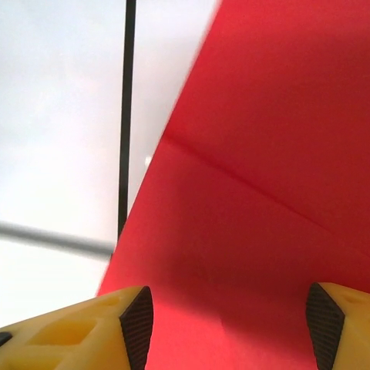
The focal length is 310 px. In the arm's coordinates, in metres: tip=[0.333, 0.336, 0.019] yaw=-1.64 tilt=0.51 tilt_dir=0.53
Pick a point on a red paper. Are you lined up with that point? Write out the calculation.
Red paper: at (302, 139)
Spot straight below the gripper: (238, 291)
Offset right in the image ~ 0.021 m
Offset up in the image ~ 0.049 m
Image right, in the arm's axes = (cos(yaw), sin(yaw)) = (cos(-1.64), sin(-1.64)) = (-0.069, -0.998)
Image up, in the arm's axes = (-sin(yaw), cos(yaw)) = (0.998, -0.069)
Move = offset right * image right + offset up * image up = 0.021 * (-0.069, -0.998) + 0.049 * (0.998, -0.069) = (0.047, -0.024) m
Target = tip + move = (0.333, 0.336) + (0.047, -0.024) = (0.380, 0.312) m
Distance to move = sqrt(0.047**2 + (-0.024)**2) = 0.053 m
Lined up (within 0.02 m)? 0.053 >= 0.02, so no
